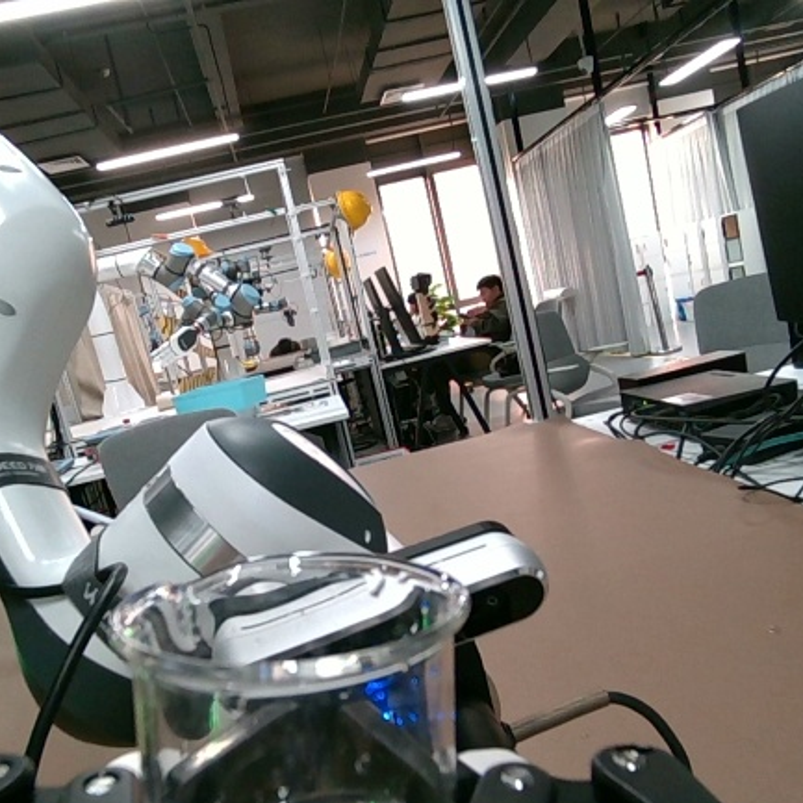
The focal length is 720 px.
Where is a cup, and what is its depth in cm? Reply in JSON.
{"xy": [293, 675], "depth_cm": 9.8}
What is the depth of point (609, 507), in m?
0.860
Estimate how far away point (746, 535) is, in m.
0.695
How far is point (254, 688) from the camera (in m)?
0.098
